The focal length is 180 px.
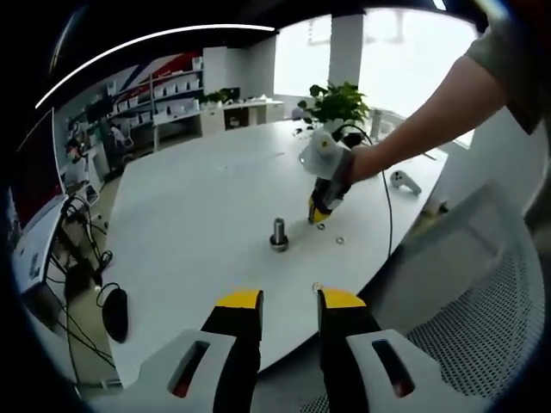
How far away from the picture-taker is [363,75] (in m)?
2.01

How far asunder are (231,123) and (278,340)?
4250 mm

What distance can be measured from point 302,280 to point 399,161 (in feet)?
0.90

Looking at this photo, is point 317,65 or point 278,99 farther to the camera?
point 278,99

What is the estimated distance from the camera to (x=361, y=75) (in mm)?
2039

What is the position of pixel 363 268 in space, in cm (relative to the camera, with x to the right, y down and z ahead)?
(15.0, 11.5, 32.9)

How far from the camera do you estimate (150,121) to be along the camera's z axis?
3430mm

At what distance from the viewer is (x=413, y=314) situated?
22.2cm

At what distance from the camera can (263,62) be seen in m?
3.61

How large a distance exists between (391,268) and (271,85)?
15.851 feet

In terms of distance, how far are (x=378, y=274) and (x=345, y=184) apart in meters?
0.19

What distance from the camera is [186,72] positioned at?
132.44 inches

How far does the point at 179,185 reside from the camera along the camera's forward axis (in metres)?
0.56

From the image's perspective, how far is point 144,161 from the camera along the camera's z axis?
78.8 cm

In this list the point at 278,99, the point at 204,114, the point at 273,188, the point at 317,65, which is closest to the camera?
the point at 273,188

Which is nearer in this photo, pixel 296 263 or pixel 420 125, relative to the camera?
pixel 420 125

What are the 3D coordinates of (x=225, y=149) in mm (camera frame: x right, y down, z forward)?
(-315, -304, 837)
